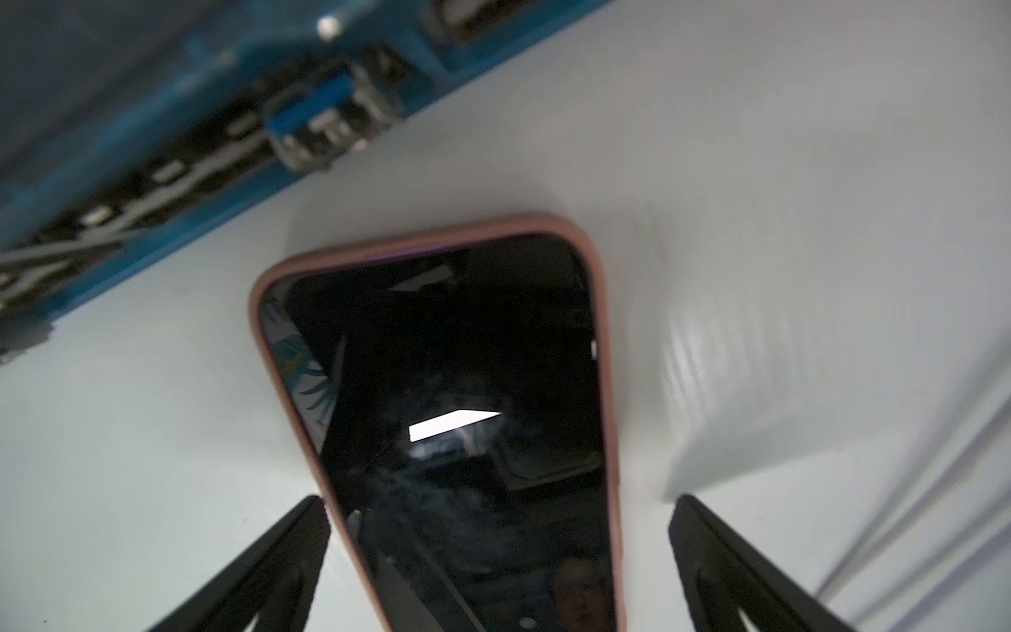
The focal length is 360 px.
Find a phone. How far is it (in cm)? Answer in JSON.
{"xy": [433, 341], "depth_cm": 7.9}
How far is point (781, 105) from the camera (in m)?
0.068
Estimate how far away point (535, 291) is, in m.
0.074
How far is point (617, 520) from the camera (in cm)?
9.5
